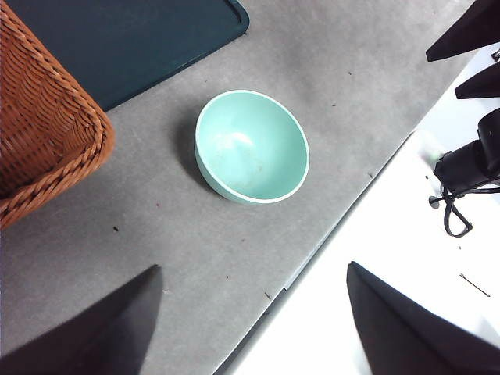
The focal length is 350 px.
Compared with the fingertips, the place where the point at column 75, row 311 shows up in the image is lower.
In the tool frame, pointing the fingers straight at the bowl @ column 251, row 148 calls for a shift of 0.006 meters left and 0.027 meters down.
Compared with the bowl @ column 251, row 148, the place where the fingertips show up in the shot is lower.
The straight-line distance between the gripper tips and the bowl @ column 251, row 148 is 0.290 meters.
